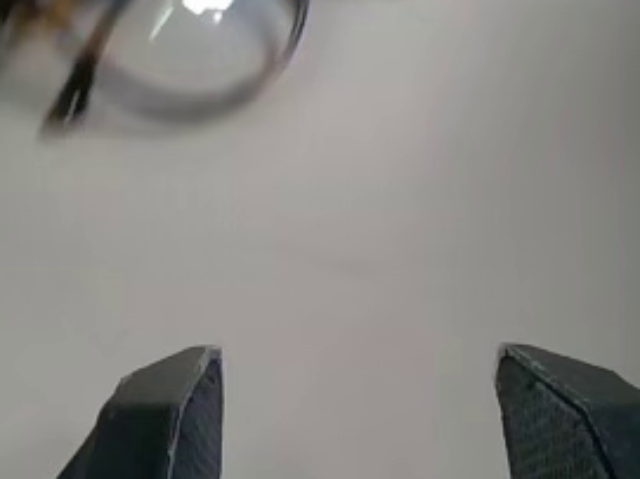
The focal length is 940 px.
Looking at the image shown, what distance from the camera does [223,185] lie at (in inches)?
6.64

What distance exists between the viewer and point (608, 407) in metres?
0.080

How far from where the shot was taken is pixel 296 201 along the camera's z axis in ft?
0.549

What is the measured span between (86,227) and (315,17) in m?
0.068

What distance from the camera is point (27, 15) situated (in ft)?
0.620

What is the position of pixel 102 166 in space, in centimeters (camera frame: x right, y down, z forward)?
(-3.9, -1.3, 16.9)

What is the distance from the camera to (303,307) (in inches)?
6.00

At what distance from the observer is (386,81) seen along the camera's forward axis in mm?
187

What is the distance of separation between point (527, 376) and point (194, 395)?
34 millimetres

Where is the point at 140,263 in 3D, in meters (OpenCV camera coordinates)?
(-0.030, 0.004, 0.157)

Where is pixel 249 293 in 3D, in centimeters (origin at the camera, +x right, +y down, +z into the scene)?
(-1.2, 0.9, 15.4)

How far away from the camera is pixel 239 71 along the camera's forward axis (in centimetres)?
18.5

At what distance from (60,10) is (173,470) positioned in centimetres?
13.9

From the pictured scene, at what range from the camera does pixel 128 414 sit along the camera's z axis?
0.272 feet

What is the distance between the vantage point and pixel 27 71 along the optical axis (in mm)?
181
